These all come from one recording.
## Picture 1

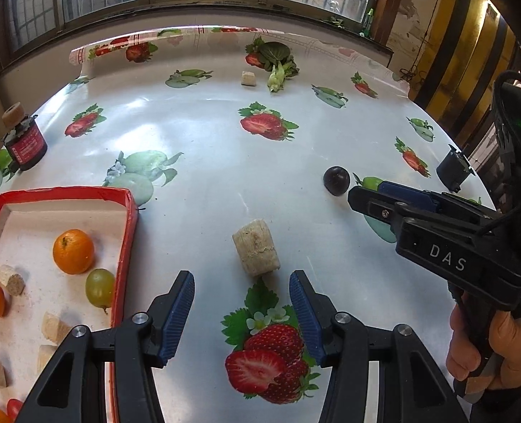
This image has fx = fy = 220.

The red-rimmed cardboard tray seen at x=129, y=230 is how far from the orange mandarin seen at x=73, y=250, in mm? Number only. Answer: 47
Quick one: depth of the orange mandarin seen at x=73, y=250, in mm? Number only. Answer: 110
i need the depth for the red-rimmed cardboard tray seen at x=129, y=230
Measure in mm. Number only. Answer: 129
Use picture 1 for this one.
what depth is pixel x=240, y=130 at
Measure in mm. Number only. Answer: 250
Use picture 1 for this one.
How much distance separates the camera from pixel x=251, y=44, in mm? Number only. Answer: 382
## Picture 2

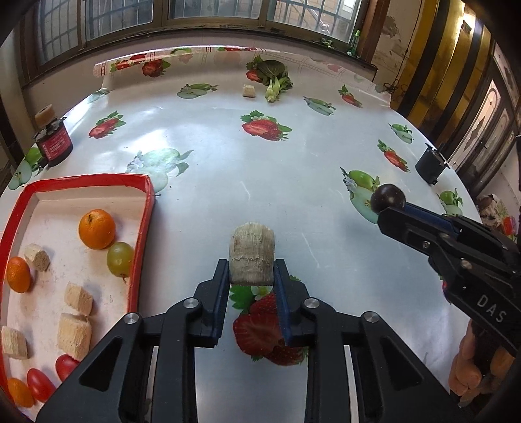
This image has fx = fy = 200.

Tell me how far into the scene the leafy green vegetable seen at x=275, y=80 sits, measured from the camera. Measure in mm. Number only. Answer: 358
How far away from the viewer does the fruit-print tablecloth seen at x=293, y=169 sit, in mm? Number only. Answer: 232
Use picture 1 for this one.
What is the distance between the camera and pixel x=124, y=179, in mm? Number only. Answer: 184
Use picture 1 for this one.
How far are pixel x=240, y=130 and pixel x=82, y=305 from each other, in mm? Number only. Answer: 239
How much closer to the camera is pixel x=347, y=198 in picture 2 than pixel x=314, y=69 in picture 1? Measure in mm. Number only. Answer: 206
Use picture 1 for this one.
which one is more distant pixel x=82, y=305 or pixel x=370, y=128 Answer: pixel x=370, y=128
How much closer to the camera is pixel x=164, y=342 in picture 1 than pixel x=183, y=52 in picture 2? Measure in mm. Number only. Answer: 244
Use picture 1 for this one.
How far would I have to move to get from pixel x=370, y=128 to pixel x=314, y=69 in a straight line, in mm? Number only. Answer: 218
